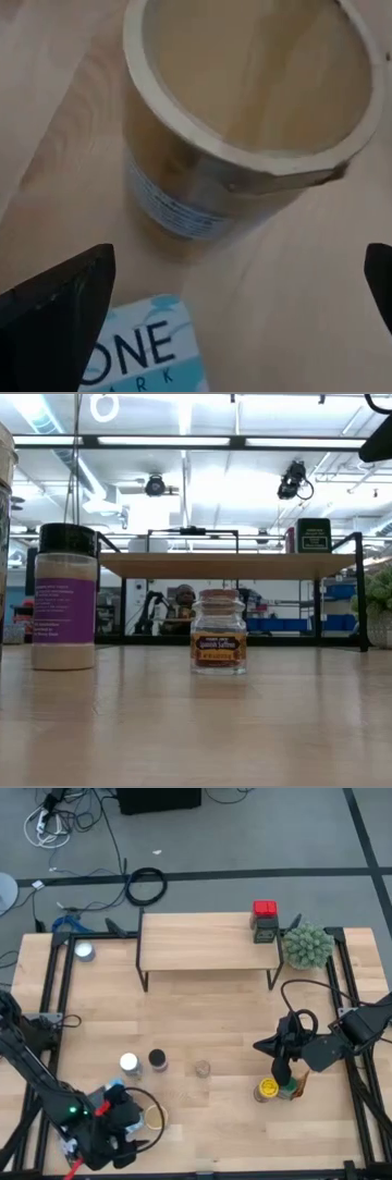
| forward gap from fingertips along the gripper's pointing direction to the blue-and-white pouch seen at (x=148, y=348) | 1.7 centimeters |
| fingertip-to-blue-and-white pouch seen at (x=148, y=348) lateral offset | left: 3.5 centimeters |
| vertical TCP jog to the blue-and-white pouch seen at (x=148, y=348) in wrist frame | down: 5.0 centimeters |
